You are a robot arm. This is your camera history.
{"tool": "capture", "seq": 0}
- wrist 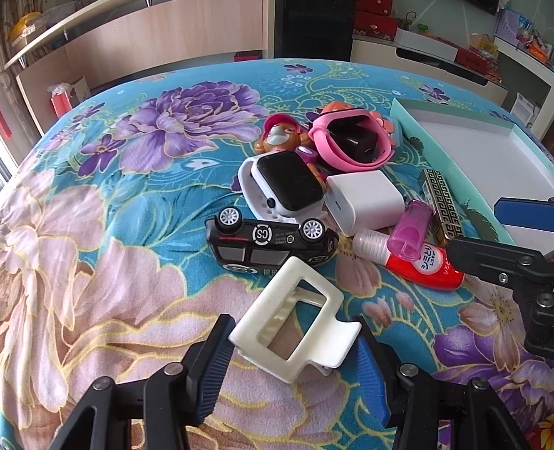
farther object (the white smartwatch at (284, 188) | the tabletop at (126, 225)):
The tabletop
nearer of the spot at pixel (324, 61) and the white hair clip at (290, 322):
The white hair clip at (290, 322)
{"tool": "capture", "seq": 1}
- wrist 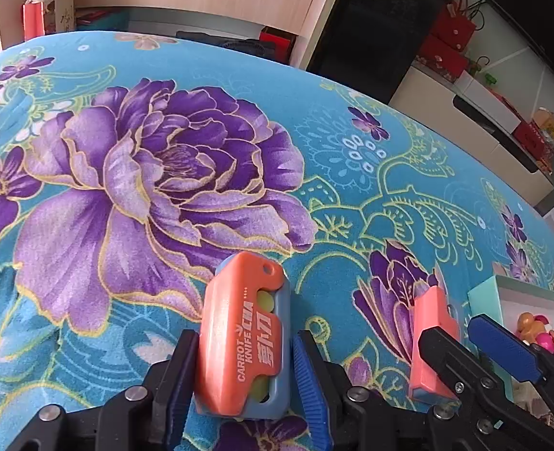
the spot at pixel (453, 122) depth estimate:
45.8 inches
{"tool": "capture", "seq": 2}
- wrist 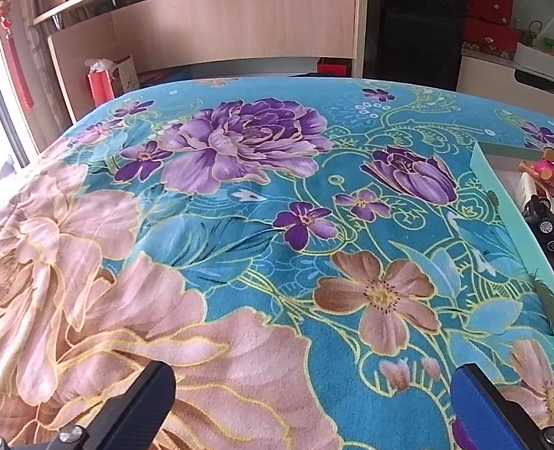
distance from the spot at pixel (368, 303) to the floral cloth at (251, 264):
3.1 inches
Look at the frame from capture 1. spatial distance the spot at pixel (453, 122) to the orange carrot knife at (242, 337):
57.5 inches
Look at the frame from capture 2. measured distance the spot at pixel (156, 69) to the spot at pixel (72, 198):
60.5 inches
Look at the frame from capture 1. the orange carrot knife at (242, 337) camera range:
4.1 inches
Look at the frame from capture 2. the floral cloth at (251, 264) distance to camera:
8.4 inches
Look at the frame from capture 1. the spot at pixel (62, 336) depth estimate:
3.8 inches
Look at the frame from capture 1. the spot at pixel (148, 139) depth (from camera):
7.0 inches
